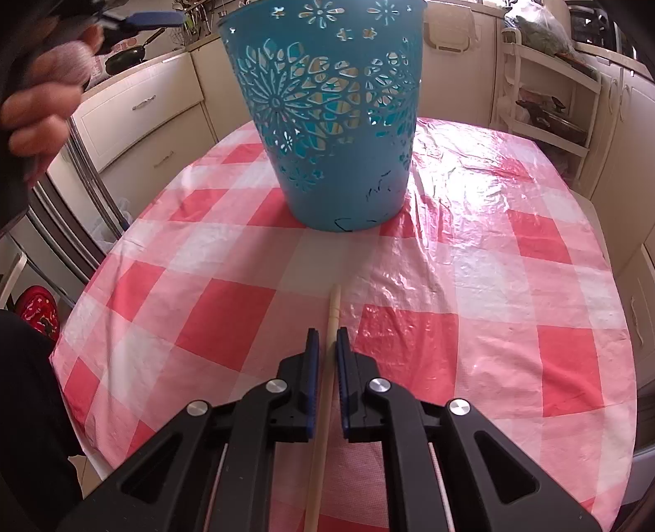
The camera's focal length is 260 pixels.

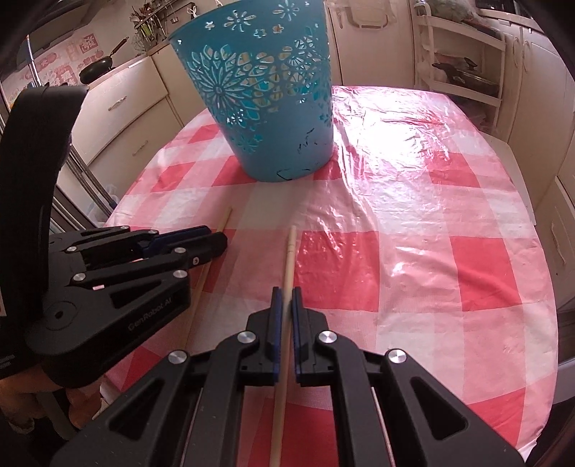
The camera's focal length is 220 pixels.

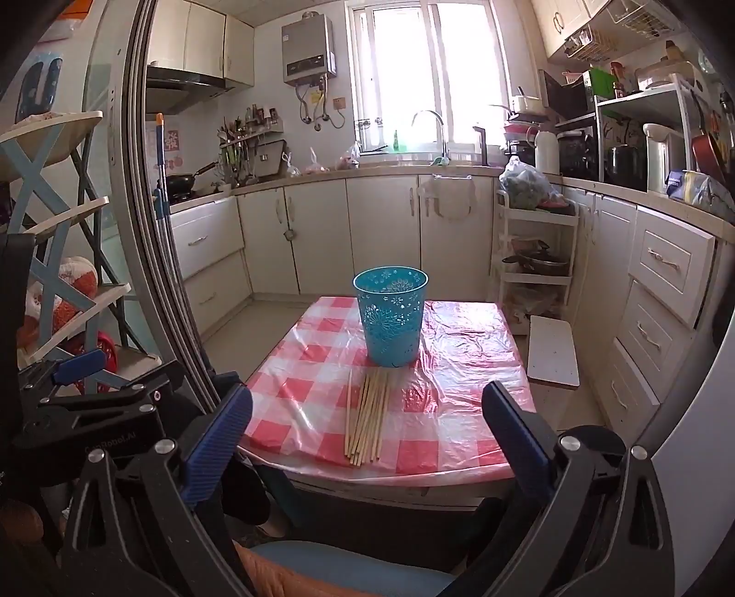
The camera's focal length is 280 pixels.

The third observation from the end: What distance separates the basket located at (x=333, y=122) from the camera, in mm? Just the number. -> 117
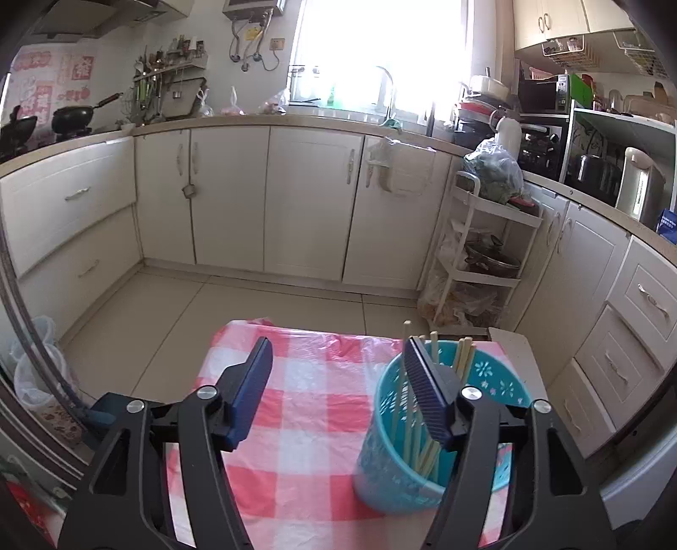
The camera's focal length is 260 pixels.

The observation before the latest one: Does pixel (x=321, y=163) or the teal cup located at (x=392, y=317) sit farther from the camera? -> pixel (x=321, y=163)
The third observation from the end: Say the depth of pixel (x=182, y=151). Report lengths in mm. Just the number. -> 300
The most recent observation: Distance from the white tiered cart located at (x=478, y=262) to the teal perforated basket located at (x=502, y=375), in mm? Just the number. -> 844
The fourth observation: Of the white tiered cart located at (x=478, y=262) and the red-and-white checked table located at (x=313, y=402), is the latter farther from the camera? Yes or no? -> no
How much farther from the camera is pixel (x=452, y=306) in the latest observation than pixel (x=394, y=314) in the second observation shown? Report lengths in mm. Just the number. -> 918
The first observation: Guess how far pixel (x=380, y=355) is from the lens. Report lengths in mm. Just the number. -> 121
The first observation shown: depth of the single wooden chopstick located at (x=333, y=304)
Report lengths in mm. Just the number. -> 144
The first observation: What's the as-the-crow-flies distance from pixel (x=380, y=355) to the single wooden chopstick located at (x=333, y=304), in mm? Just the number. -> 40
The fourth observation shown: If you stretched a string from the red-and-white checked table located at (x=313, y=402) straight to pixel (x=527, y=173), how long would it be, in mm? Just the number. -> 1216
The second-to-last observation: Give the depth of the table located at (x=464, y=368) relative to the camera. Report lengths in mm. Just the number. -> 499
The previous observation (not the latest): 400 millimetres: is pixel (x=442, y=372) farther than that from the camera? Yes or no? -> yes
